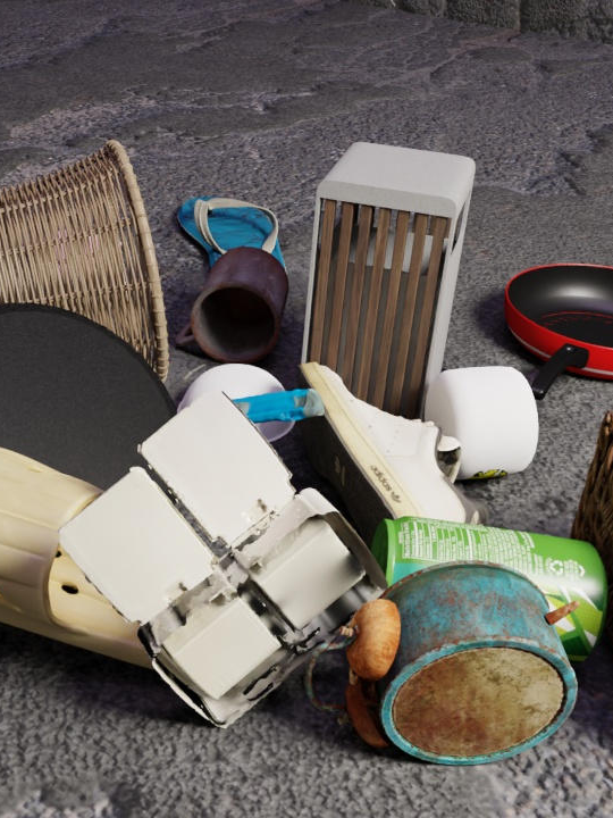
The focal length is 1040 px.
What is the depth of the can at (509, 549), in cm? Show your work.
Edge pixels: (380, 523), (604, 617)
Actual size parallel to the image plane ≈ 16.3 cm
Size in the image = √((604 - 380)² + (617 - 523)²) = 243 px
Distance = focal length · actual size / size in the image = 1040 · 16.3 / 243 = 69.8 cm
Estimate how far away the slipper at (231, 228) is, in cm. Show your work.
Edge pixels: (178, 221), (279, 221)
Actual size parallel to the image plane ≈ 12.4 cm
Size in the image = 279 - 178 = 101 px
Distance = focal length · actual size / size in the image = 1040 · 12.4 / 101 = 127.7 cm
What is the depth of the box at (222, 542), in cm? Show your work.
Edge pixels: (139, 445), (321, 644)
Actual size parallel to the image plane ≈ 16.2 cm
Size in the image = √((321 - 139)² + (644 - 445)²) = 270 px
Distance = focal length · actual size / size in the image = 1040 · 16.2 / 270 = 62.4 cm
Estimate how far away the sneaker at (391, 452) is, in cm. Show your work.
Edge pixels: (301, 366), (482, 521)
Actual size parallel to the image plane ≈ 19.4 cm
Size in the image = √((482 - 301)² + (521 - 366)²) = 238 px
Distance = focal length · actual size / size in the image = 1040 · 19.4 / 238 = 84.8 cm
